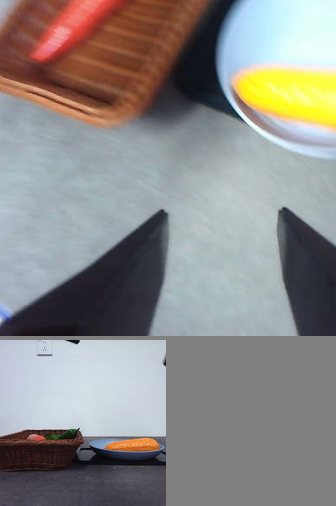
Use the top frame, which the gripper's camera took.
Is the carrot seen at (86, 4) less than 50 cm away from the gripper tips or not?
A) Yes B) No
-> A)
